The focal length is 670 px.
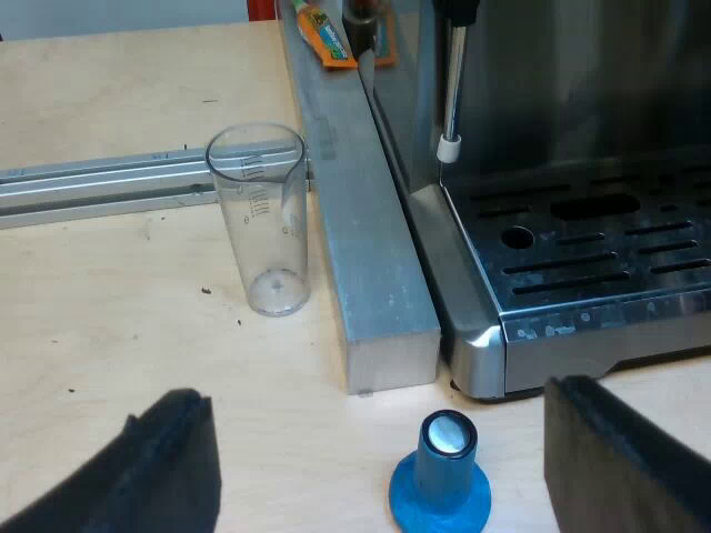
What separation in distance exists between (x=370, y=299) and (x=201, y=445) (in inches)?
10.11

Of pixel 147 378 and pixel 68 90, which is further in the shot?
pixel 68 90

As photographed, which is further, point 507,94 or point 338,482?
point 507,94

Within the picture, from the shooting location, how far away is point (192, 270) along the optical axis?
450 mm

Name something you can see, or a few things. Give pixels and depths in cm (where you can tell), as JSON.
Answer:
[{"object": "espresso machine", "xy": [578, 255], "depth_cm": 38.0}, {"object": "blue tamper", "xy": [442, 483], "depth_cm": 29.9}, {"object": "measuring glass", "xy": [267, 222]}, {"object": "desk", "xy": [111, 333], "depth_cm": 41.4}]

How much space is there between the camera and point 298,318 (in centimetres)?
42.2

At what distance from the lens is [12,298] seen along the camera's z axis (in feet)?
1.420

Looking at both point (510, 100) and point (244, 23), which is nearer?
point (510, 100)

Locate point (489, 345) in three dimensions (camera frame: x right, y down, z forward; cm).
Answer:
(6.4, 3.2, 34.4)

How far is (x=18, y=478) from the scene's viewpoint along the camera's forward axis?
0.349m

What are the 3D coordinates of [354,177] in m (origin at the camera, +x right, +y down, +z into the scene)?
(-0.006, -0.069, 0.436)

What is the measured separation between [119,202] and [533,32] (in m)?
0.298

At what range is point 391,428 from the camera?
36.9 cm

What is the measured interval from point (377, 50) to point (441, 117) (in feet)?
0.421

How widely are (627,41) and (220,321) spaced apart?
0.288 m

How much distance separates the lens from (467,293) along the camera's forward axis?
0.365m

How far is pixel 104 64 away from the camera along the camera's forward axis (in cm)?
62.5

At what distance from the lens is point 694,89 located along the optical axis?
41.5cm
